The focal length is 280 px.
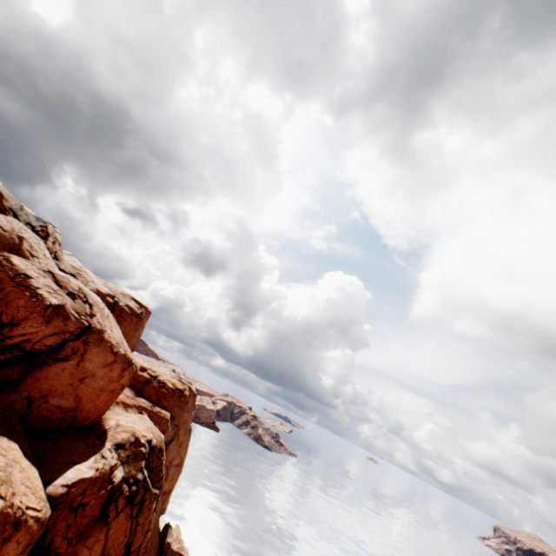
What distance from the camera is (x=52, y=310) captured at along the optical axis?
24.5m

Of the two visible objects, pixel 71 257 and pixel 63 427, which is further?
pixel 71 257

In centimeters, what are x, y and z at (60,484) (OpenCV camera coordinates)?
(-1588, 1505, 2028)

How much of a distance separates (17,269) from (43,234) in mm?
7813

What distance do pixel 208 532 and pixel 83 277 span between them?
47514 millimetres

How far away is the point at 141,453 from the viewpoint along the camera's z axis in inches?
1105

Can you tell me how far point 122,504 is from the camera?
2414 centimetres

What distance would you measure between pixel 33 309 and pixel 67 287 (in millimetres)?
5067

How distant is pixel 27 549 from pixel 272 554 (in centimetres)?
4999

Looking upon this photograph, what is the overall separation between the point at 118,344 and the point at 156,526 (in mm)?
26828

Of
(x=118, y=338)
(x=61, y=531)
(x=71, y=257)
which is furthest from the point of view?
(x=71, y=257)

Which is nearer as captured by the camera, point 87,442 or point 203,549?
point 87,442

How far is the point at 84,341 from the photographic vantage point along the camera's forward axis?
89.0ft

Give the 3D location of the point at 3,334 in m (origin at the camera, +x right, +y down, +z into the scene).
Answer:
(-21.64, 4.41, 21.88)

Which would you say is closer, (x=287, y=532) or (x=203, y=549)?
(x=203, y=549)

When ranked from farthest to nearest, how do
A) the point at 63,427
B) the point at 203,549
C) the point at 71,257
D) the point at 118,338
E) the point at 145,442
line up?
the point at 203,549, the point at 71,257, the point at 118,338, the point at 145,442, the point at 63,427

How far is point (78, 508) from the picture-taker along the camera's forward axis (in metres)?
21.2

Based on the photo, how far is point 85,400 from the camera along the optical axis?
1080 inches

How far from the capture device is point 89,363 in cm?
2764

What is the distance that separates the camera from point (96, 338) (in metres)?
28.2

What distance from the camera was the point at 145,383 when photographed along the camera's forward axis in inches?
1802

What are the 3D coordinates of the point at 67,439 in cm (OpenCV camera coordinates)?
(-1923, 1471, 2538)

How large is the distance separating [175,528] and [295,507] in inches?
1790
